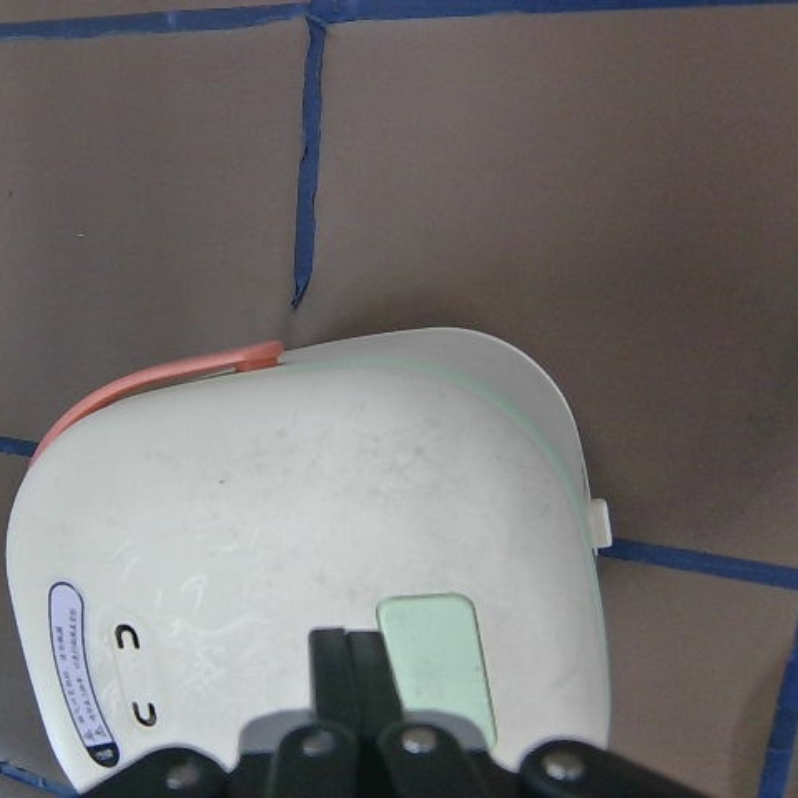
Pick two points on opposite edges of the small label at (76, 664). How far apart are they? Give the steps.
Actual size ~ 6.3 cm
Endpoints: (56, 584), (101, 765)
Size in pixels = sqrt((101 - 56)**2 + (765 - 584)**2) = 187 px
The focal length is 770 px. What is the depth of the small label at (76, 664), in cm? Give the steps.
Depth = focal length * actual size / size in pixels = 770 * 6.3 / 187 = 25.9 cm
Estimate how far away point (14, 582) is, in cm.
25.2
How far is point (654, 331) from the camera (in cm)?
33.7
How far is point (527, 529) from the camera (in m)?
0.192
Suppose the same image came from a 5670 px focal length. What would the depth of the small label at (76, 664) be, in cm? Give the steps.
Depth = focal length * actual size / size in pixels = 5670 * 6.3 / 187 = 191.0 cm
